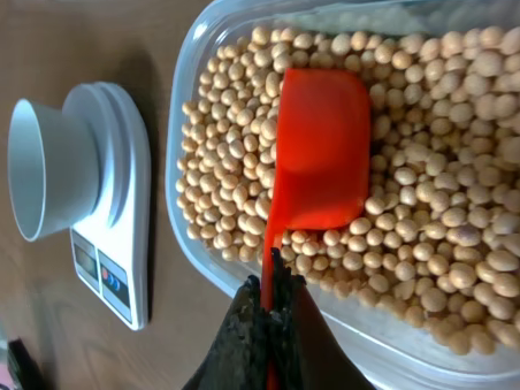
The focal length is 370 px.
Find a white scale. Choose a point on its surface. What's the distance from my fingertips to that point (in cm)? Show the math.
Where the fingertips would meet: pixel (260, 318), depth ≈ 9.5 cm
White scale: pixel (109, 235), depth ≈ 34.5 cm
Forward = object depth − fingertip depth = 34.5 − 9.5 = 25.0 cm
Right of the fingertips ≈ -14.0 cm
Down from the fingertips ≈ 1.5 cm
Total distance = √(forward² + right² + down²) = √(25.0² + (-14.0)² + 1.5²) = 28.7 cm
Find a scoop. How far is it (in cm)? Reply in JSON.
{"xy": [322, 166], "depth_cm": 11.8}
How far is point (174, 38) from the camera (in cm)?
29.7
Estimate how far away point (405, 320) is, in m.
0.116
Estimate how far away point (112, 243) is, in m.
0.343
